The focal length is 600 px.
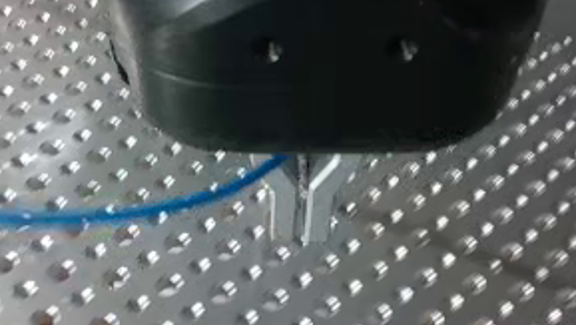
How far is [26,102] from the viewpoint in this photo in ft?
0.887

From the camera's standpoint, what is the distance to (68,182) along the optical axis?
244 mm

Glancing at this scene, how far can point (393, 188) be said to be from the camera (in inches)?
10.76

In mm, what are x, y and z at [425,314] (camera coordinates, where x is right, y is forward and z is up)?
(52, 229, -57)

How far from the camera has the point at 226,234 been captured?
0.239 metres

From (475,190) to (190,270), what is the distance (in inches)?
5.39

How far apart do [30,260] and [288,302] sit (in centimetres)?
9.6

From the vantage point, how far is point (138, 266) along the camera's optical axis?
0.222 metres

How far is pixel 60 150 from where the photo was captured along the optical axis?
10.03 inches

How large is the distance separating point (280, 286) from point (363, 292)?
3.2cm

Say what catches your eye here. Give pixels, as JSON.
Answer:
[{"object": "blue cable", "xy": [22, 216]}]

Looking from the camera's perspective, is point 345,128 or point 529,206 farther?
point 529,206

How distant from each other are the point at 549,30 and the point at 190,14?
36.6cm

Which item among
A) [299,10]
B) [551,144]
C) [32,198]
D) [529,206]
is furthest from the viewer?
[551,144]

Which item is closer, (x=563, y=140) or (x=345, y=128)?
(x=345, y=128)

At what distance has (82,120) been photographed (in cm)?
26.9

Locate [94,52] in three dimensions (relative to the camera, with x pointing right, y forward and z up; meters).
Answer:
(-0.097, 0.302, 0.055)

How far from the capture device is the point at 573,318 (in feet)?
0.788
